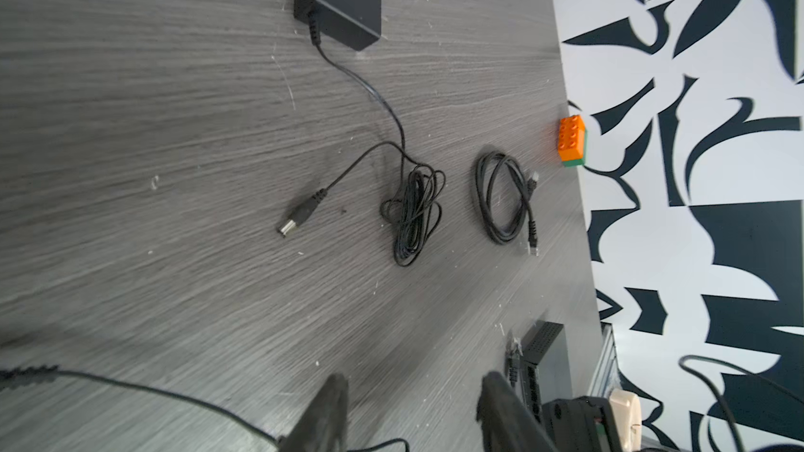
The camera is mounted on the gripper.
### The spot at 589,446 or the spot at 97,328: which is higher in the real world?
spot at 589,446

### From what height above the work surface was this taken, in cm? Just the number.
17.9

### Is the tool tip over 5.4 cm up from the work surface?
yes

